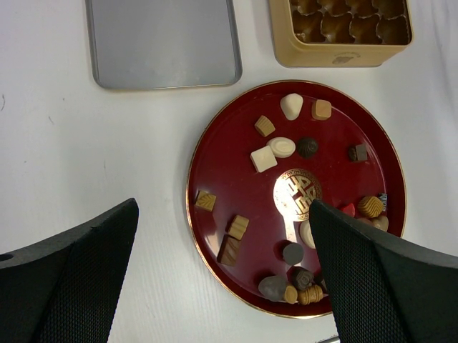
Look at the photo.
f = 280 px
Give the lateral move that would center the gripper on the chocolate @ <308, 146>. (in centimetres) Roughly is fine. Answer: Right by 11 centimetres.
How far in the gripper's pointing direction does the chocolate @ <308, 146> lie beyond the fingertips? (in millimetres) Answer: Around 184 millimetres.
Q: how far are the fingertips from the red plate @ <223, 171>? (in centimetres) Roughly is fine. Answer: Around 21 centimetres.
